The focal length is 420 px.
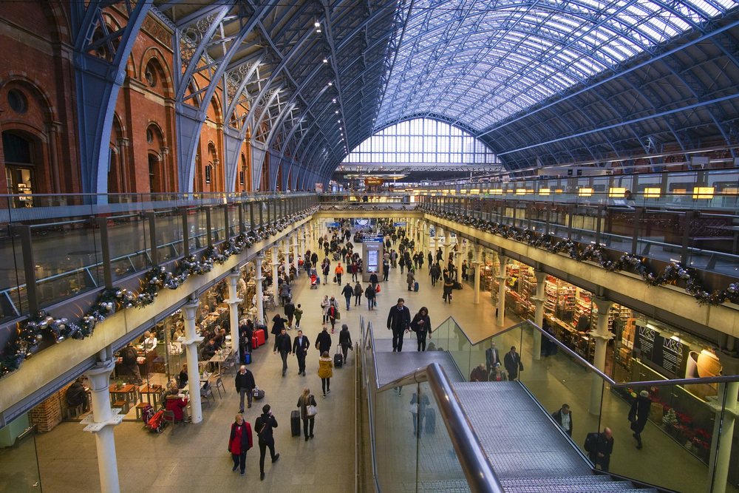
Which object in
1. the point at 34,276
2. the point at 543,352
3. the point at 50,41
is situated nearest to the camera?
the point at 34,276

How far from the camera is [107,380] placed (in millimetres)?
5684

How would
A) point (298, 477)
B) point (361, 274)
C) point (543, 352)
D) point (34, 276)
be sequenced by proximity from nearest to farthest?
point (34, 276), point (543, 352), point (298, 477), point (361, 274)

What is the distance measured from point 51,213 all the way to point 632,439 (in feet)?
20.8

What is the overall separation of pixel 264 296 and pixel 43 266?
44.5 feet

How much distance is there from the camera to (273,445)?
25.0 ft

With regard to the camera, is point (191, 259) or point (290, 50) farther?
point (290, 50)

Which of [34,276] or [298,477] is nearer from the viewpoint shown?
[34,276]

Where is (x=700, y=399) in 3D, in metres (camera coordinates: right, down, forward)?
(2.46, 1.14, 3.11)

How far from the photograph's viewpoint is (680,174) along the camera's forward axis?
702 cm

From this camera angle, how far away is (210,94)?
1695 cm

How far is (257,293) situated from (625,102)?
139ft

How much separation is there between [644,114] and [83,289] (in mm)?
47212

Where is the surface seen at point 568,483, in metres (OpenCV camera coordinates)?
(1.58, 1.89, 3.33)

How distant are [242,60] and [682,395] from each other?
20650 mm

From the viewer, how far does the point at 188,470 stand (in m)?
7.45

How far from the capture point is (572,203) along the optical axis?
29.0 feet

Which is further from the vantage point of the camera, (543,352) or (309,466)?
(309,466)

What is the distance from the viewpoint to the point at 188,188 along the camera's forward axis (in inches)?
682

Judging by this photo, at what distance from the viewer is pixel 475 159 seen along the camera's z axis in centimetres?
7700

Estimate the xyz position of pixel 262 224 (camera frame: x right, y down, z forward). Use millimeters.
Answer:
(-3392, -704, 13305)

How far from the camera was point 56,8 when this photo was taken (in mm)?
9992

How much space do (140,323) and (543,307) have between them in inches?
479
